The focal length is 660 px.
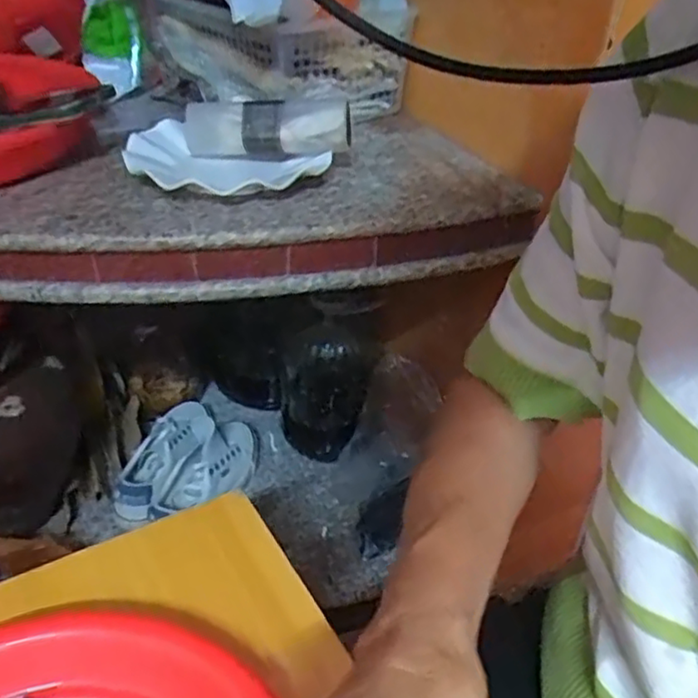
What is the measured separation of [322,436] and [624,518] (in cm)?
75.8

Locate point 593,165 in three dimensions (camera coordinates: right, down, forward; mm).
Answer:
(106, -79, 285)

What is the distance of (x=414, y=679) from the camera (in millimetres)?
208

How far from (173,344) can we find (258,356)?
146mm

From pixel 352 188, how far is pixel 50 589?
0.404 m

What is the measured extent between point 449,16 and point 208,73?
0.288m

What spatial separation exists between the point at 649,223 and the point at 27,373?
32.37 inches

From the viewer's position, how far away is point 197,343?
1006 mm

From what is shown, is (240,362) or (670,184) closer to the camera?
(670,184)

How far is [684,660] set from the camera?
0.885ft

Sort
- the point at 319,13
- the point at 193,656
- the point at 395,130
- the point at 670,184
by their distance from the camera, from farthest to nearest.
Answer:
the point at 395,130 → the point at 319,13 → the point at 193,656 → the point at 670,184

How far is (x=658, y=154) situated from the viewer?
0.840ft

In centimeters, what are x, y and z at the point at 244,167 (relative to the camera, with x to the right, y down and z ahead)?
(-9.5, -16.5, 60.0)

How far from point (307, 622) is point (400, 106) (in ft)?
2.002

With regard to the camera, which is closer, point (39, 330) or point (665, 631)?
point (665, 631)

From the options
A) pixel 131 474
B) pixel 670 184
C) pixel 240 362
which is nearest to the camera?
pixel 670 184

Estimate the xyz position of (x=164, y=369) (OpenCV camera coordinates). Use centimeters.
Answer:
(-28.3, 3.1, 101.2)

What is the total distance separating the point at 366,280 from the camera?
57.5 cm

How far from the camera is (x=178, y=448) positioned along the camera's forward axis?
0.938 meters

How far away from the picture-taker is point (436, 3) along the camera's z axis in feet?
2.466

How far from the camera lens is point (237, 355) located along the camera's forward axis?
3.474 feet

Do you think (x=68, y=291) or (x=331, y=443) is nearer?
(x=68, y=291)

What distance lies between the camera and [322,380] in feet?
3.134
